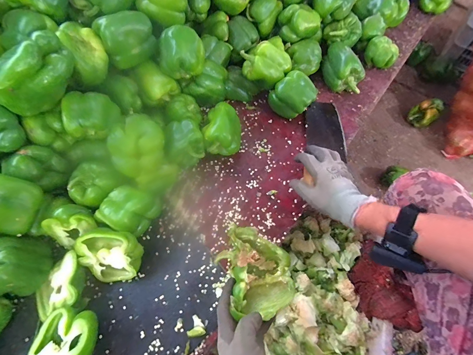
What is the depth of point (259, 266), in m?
0.338
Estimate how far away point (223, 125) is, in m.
0.502
